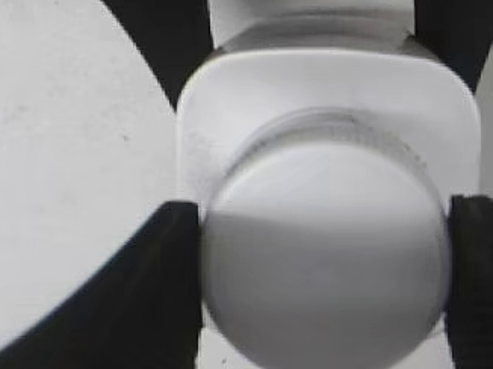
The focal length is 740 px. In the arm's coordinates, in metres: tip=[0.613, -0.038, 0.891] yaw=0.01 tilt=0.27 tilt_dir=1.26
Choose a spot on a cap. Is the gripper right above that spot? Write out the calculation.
Cap: pixel (322, 218)
Where the gripper would land: (326, 255)
Error right in the picture ≈ -0.003 m
Error up in the picture ≈ 0.013 m
Picture right, in the arm's axes = (cos(yaw), sin(yaw)) = (cos(0.01), sin(0.01)) = (1.000, 0.010)
Picture up, in the arm's axes = (-sin(yaw), cos(yaw)) = (-0.010, 1.000)
Move = error right × picture right + error up × picture up = -0.003 × (1.000, 0.010) + 0.013 × (-0.010, 1.000) = (-0.003, 0.013) m
Target = tip + move = (0.613, -0.038) + (-0.003, 0.013) = (0.610, -0.025) m
Length of the move = √((-0.003)² + 0.013²) = 0.013 m
Lined up (within 0.02 m)? 0.013 < 0.02, so yes
